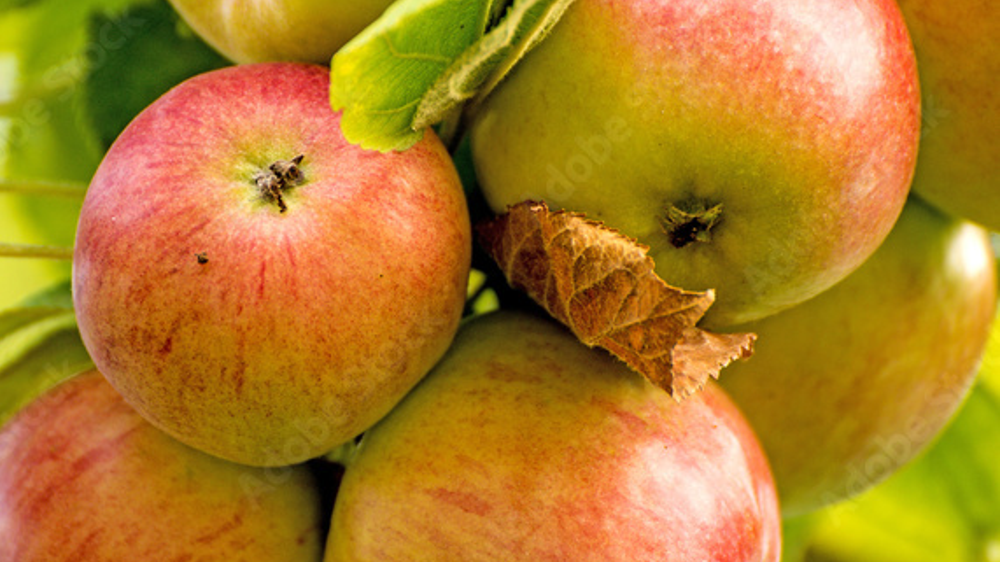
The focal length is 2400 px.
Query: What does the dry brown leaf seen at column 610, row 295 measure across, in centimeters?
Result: 1.7 centimeters, roughly.
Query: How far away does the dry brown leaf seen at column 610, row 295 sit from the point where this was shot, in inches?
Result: Maybe 14.4 inches.
